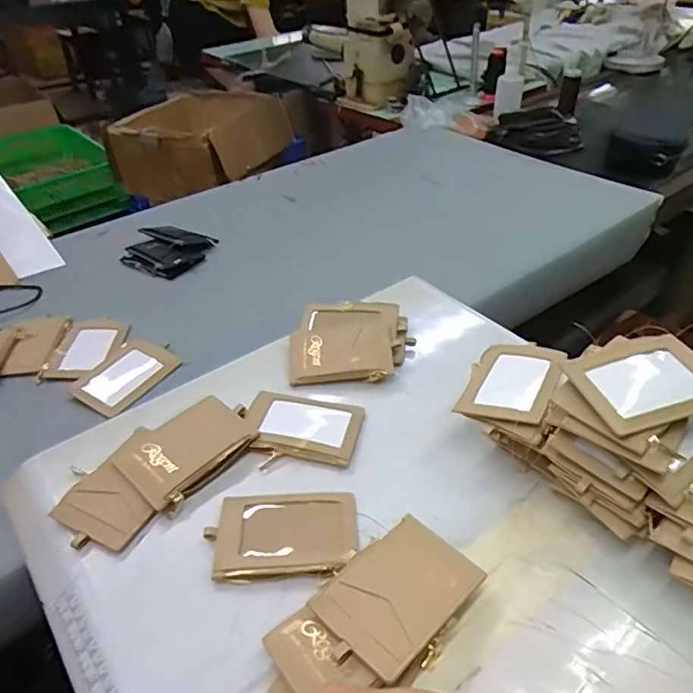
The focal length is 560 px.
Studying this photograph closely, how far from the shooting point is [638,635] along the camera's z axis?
38.8 cm

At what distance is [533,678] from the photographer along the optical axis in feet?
1.214

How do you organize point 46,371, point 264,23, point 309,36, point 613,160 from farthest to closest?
point 264,23, point 309,36, point 613,160, point 46,371

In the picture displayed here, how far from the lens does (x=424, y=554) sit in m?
0.408

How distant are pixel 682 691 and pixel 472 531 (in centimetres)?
16.4

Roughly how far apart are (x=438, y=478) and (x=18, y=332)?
559mm

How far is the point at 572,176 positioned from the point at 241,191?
71.6 centimetres

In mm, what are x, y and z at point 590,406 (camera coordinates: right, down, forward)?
(182, 44, 415)

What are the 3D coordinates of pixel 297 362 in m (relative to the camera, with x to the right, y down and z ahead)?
(-0.052, 0.017, 0.593)

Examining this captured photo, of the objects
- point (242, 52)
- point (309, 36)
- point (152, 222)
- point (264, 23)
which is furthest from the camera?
point (264, 23)

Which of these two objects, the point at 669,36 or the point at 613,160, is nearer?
the point at 613,160

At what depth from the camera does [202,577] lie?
422 mm

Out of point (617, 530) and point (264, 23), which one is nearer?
point (617, 530)

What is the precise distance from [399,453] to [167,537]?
21.0cm

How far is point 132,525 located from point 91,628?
77mm

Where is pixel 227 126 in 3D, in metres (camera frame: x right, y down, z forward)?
(-0.358, -0.660, 1.664)

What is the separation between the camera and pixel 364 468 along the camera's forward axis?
497 mm

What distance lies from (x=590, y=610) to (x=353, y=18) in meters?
1.489

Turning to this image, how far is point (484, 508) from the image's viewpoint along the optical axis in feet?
1.527

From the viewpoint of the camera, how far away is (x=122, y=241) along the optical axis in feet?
2.947

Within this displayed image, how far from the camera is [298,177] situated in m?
1.117

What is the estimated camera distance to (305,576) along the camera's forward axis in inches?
16.36

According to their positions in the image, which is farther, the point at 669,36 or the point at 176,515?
the point at 669,36
